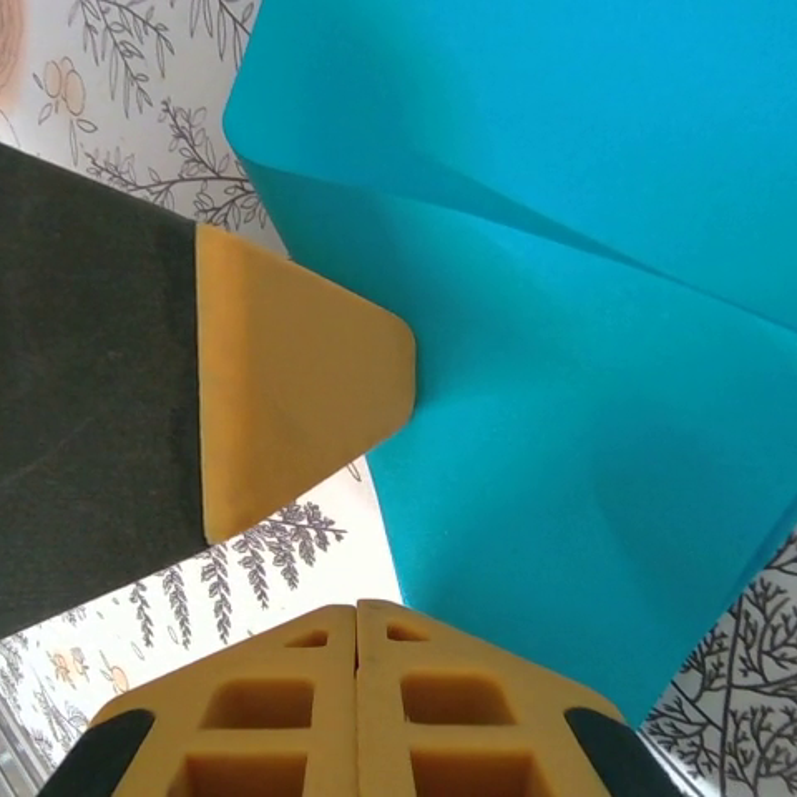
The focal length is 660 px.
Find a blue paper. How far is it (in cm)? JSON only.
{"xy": [615, 439], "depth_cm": 8.1}
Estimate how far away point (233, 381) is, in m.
0.07
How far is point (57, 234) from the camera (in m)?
0.07
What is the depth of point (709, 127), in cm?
6.9
